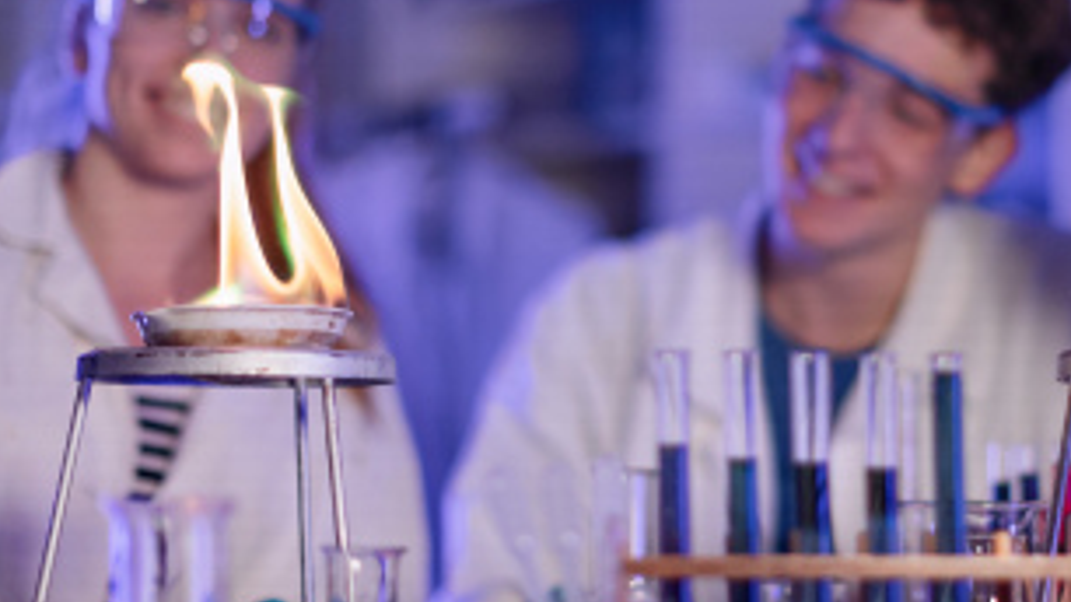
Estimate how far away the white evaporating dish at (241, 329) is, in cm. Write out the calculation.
Endpoints: (136, 325), (348, 325)
Actual size: about 12.6 cm
Apparent size = 348 - 136 = 212 px
Focal length: about 2070 px
Distance = focal length * actual size / apparent size = 2070 * 12.6 / 212 = 123.0 cm
